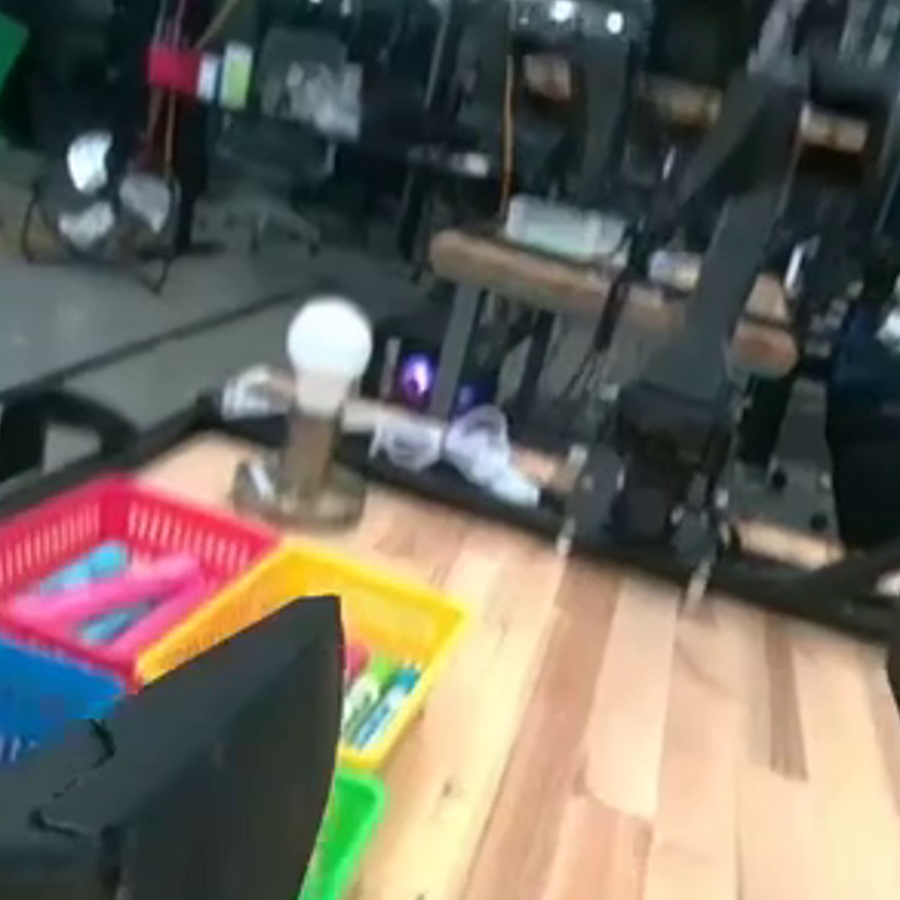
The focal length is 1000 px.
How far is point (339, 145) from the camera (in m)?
4.43
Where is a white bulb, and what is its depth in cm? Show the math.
Pixel: (330, 336)
Opposite edges: (328, 299), (328, 416)
Apparent size = 416 - 299 = 117 px
True size ~ 8.2 cm
Distance from the camera = focal length * true size / apparent size = 1000 * 8.2 / 117 = 70.1 cm
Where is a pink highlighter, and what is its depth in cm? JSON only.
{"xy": [152, 579], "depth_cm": 53.7}
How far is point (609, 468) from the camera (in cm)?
88.1
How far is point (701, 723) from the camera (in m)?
0.61
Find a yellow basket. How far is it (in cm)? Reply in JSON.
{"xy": [403, 618], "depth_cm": 55.0}
